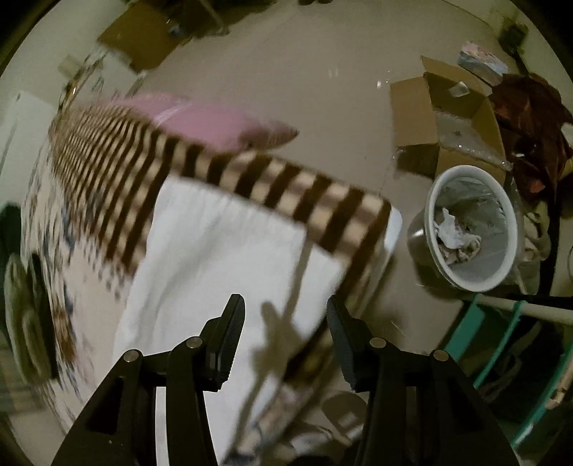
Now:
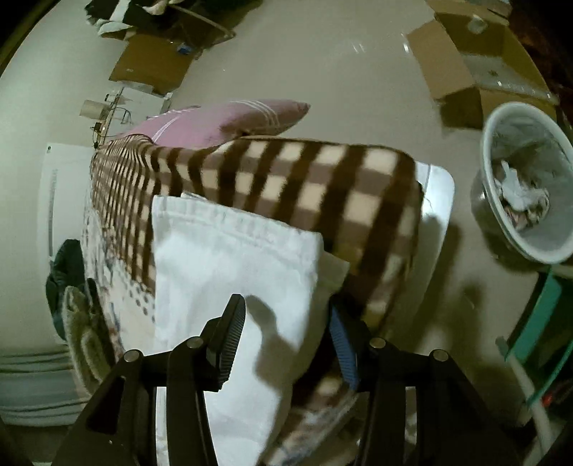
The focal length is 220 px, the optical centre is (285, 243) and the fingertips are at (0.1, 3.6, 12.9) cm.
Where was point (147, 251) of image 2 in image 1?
[137, 233]
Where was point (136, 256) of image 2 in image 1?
[119, 236]
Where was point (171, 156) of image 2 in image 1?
[195, 150]
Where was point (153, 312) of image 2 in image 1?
[127, 297]
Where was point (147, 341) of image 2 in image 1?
[110, 327]
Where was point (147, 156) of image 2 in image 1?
[161, 140]
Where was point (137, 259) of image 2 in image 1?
[119, 240]
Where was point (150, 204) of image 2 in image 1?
[152, 186]
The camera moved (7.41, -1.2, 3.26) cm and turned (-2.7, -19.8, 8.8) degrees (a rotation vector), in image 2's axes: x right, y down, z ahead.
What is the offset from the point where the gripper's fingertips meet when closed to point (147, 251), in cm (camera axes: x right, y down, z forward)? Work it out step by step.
In image 1: (137, 233)
Lens distortion: large, but it has little effect on this depth
Without the rotation = (137, 233) rotated by (2.7, 19.8, -8.8) degrees = (229, 239)
Shift in x = 229 - 147 = 82 px
Pixels from centre = 229 - 285 = -56 px
Depth = (focal length * move right - pixels from centre * move ahead) / shift = (220 * 7.41 - (-56) * 3.26) / 82 = (1630.2 - (-182.56)) / 82 = 1812.76 / 82 = 22.1 cm
Right of the camera ≈ -16.1 cm
Down from the camera ≈ 0.9 cm
From the fingertips = (right, down, depth) - fingertips = (-16.1, 0.9, 22.1) - (0.1, 3.6, 12.9) = (-16.2, -2.7, 9.2) cm
Would closing now pinch that exact spot? no
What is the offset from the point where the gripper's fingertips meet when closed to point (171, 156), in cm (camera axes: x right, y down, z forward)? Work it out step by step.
In image 1: (195, 150)
Lens distortion: large, but it has little effect on this depth
Without the rotation = (195, 150) rotated by (2.7, 19.8, -8.8) degrees = (262, 154)
Shift in x = 262 - 171 = 91 px
Pixels from centre = 262 - 285 = -23 px
Depth = (focal length * move right - pixels from centre * move ahead) / shift = (220 * 7.41 - (-23) * 3.26) / 91 = (1630.2 - (-74.98)) / 91 = 1705.18 / 91 = 18.7 cm
Right of the camera ≈ -11.4 cm
Down from the camera ≈ -8.8 cm
From the fingertips = (right, down, depth) - fingertips = (-11.4, -8.8, 18.7) - (0.1, 3.6, 12.9) = (-11.5, -12.4, 5.8) cm
Would closing now pinch that exact spot? no
